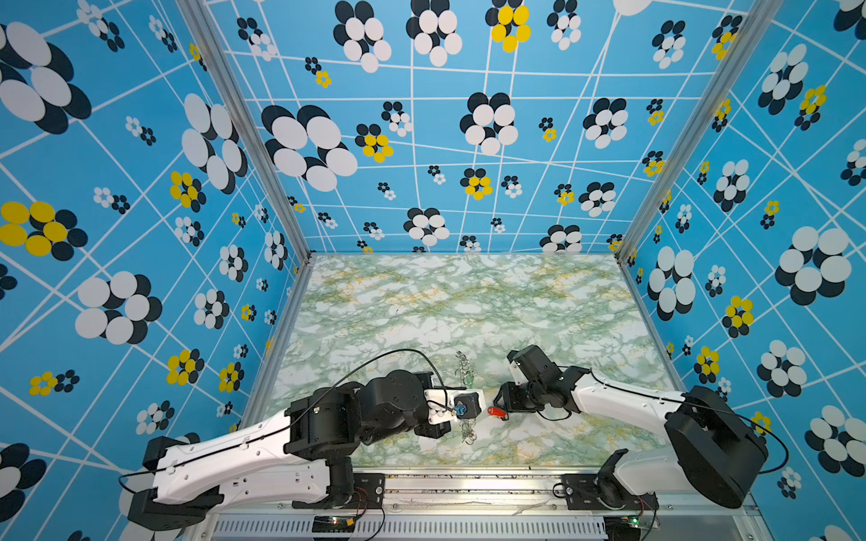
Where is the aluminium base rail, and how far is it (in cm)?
(439, 504), 73.7 cm
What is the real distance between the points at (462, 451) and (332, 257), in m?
0.788
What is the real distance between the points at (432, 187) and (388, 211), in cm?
17.5
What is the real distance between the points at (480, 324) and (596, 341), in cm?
34.8
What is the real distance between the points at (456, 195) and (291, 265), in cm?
63.6
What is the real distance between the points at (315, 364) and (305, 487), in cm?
39.2
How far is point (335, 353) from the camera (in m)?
0.979
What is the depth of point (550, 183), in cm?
104.2
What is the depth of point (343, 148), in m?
0.951
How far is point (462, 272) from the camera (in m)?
1.168
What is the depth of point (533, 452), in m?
0.804
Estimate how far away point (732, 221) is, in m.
0.796
